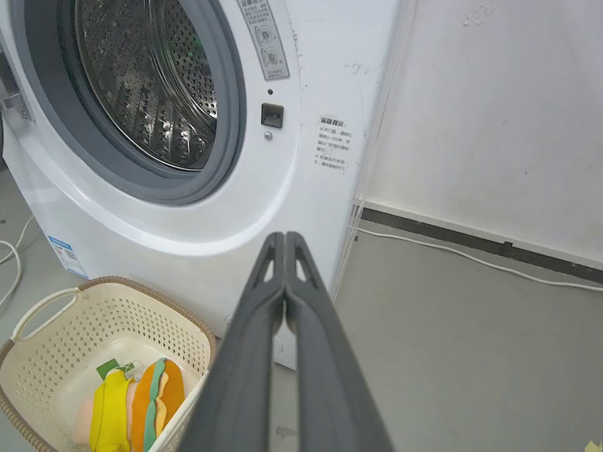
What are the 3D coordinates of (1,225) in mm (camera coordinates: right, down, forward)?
(-888, 0, 821)

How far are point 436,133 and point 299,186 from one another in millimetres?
584

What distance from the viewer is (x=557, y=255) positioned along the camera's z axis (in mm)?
819

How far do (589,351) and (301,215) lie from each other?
2.510ft

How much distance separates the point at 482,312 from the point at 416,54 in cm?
60.6

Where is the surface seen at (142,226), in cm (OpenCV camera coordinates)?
(-26.5, 0.2, 49.3)

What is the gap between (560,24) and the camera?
58.9 centimetres

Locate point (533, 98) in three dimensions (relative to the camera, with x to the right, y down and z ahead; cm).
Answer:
(48.5, -26.7, 66.7)

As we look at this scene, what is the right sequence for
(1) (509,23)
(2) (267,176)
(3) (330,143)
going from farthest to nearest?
(1) (509,23), (2) (267,176), (3) (330,143)

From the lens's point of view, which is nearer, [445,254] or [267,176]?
[267,176]

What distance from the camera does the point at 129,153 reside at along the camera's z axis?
1.642 feet

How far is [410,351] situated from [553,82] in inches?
24.46

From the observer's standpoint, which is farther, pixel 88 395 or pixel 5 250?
pixel 5 250

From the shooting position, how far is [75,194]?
1.613 ft

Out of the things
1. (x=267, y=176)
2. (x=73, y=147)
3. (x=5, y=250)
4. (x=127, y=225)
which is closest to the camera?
(x=267, y=176)

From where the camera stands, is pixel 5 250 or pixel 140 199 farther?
pixel 5 250

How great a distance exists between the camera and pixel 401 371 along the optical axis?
24.35 inches

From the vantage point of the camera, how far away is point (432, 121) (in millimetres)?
757

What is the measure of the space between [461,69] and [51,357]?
38.50 inches

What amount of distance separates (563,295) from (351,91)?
34.00 inches

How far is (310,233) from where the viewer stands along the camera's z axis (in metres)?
0.35

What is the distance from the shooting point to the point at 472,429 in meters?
0.55

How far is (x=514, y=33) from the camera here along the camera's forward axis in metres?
0.62
